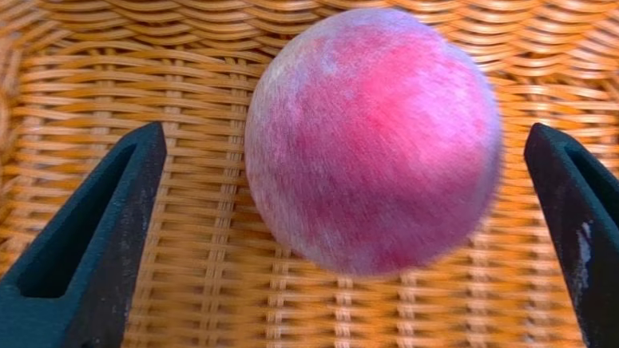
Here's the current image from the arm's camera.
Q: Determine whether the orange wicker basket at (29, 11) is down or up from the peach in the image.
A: up
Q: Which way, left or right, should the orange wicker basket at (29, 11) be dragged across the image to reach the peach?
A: right
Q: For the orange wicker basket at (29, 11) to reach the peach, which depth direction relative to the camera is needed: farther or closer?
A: closer
